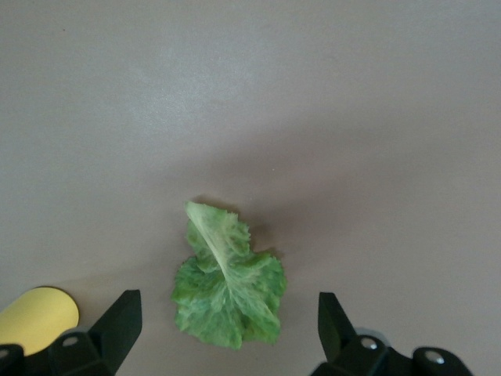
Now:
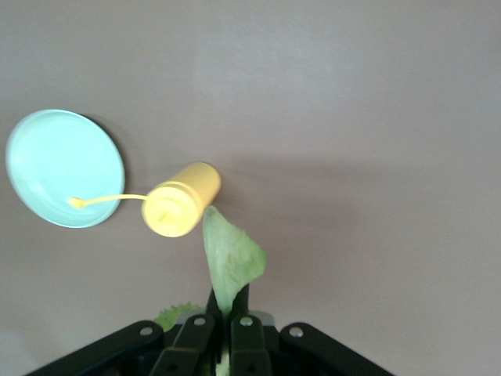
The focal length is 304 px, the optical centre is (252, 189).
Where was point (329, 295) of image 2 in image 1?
out of view
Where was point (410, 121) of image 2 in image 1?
[299, 100]
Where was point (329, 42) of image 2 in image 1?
[119, 38]
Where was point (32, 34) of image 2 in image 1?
out of view
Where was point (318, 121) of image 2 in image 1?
[165, 160]
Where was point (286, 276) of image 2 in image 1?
out of view
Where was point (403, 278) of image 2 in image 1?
[401, 317]
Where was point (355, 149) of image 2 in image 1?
[239, 175]
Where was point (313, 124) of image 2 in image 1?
[161, 167]
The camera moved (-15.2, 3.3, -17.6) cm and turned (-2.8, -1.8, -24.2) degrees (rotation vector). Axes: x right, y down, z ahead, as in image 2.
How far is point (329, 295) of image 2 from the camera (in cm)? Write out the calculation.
Match in image 1: out of view, so can't triangulate
Depth ≈ 54.0 cm
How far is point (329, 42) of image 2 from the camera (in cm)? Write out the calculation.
Match in image 1: (119, 38)
Lens distortion: small
With the camera's turn undone = (119, 38) rotated by (2.8, 1.8, 24.2) degrees = (204, -20)
Shift in x = 204 - 329 = -125 px
Pixels from centre = 204 - 252 = -48 px
Depth = (focal length · move right - pixels from centre · move ahead) / shift = (304 · (-15.2) - (-48) · (-17.6)) / (-125) = (-4620.8 - 844.8) / (-125) = -5465.6 / (-125) = 43.7 cm
